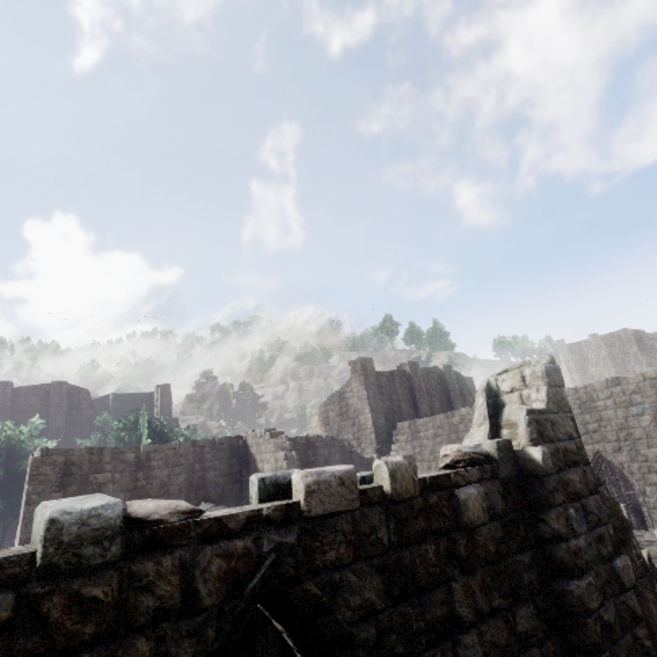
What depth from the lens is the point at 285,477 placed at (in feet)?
14.2

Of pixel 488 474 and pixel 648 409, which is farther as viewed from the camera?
pixel 648 409

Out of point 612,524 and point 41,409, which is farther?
point 41,409

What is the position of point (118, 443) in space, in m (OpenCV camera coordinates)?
(-16.23, 8.75, 33.01)

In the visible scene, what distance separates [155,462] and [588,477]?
20.1 metres

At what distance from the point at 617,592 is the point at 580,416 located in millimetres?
16241

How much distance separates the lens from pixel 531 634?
16.9 ft

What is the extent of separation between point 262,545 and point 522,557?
348 centimetres

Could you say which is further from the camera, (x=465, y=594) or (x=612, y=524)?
(x=612, y=524)

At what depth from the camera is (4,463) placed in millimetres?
28862

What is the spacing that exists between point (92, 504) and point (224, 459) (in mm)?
22176

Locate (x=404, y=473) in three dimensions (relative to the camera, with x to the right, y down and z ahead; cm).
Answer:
(74, 144, 456)

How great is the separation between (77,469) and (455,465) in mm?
19525

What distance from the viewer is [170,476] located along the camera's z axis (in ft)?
71.8

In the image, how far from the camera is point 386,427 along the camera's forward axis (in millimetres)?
31783

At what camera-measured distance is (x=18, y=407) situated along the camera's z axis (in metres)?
36.9

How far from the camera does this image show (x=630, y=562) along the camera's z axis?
6.12 m

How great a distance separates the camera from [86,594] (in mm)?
2745

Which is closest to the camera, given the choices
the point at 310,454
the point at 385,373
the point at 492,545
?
the point at 492,545

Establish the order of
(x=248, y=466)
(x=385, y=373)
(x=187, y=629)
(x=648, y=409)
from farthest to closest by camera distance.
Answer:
(x=385, y=373) > (x=248, y=466) > (x=648, y=409) > (x=187, y=629)

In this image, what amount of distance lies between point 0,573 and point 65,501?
23.7 inches

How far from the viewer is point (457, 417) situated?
25.1 metres

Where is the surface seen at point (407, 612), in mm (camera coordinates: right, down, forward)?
(687, 2567, 4239)
